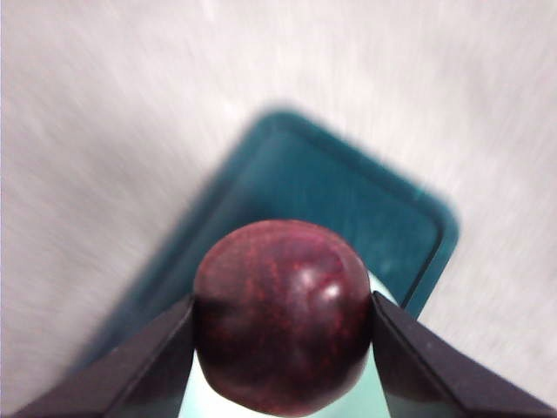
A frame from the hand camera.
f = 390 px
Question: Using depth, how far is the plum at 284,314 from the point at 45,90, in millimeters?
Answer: That's roughly 289 mm.

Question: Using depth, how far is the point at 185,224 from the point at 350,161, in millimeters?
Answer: That's roughly 124 mm.

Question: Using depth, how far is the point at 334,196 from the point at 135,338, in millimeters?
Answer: That's roughly 201 mm.

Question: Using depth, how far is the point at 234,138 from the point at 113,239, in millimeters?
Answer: That's roughly 109 mm.

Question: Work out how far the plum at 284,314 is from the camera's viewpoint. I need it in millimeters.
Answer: Depth: 100 mm.

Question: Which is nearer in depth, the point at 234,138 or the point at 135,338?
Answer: That's the point at 135,338.

